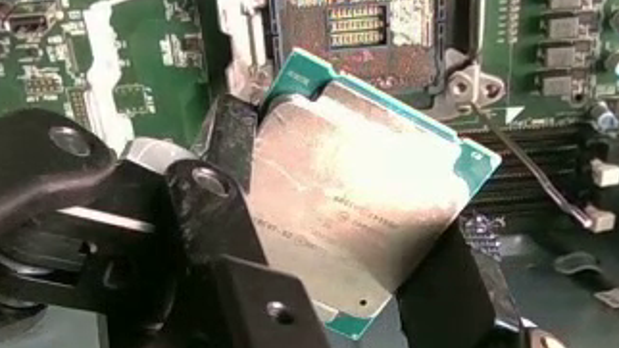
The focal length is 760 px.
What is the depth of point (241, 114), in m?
0.140
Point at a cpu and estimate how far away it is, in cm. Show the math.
Pixel: (362, 191)
Edges: (263, 118), (427, 251)
Span in pixels = √((427 − 263)² + (251 − 118)²) = 211 px
True span ≈ 4.1 cm
Distance = focal length × true span / span in pixels = 760 × 4.1 / 211 = 14.8 cm
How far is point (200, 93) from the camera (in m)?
0.275
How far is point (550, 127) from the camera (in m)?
0.282
